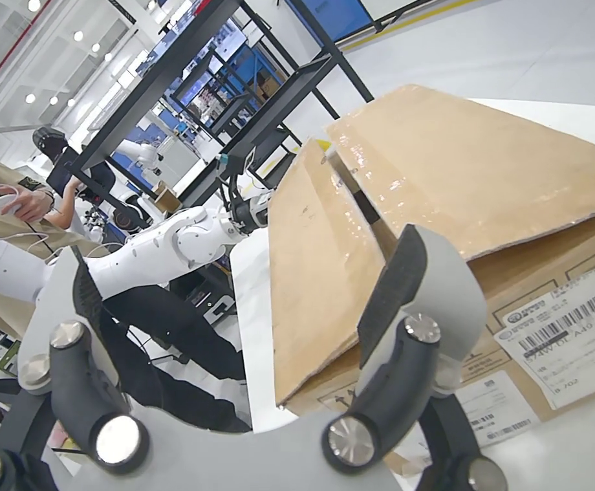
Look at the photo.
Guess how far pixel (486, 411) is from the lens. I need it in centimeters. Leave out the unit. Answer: 24.2
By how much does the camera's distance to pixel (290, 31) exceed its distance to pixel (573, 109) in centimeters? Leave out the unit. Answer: 277.3
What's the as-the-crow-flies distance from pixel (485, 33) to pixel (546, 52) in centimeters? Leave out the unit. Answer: 63.8
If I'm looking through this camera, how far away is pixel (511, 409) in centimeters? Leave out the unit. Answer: 24.3
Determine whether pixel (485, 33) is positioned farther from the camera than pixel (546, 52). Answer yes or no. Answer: yes
